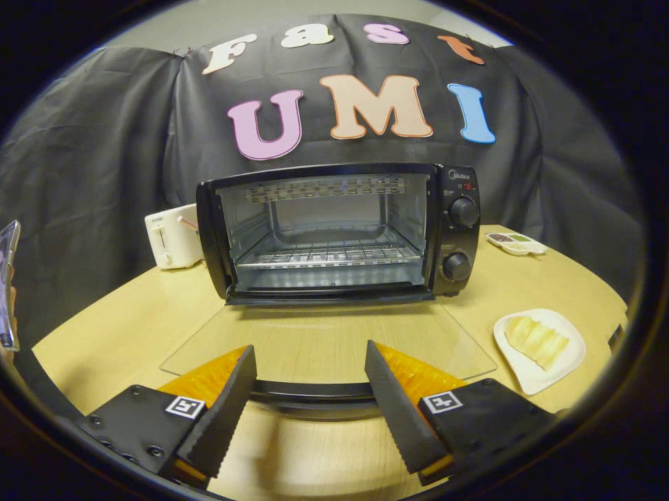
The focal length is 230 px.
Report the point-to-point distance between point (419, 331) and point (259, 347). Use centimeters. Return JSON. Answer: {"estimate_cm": 19.0}
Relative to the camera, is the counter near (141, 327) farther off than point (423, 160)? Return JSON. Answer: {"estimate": false}
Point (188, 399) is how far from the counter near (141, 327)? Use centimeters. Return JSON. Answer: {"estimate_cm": 32.8}
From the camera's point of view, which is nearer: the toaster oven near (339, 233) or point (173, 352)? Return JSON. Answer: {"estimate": "point (173, 352)"}
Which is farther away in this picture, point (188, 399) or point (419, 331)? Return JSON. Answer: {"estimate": "point (419, 331)"}
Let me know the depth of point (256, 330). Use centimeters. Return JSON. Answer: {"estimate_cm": 26.2}
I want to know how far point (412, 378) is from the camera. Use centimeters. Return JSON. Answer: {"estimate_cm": 9.3}
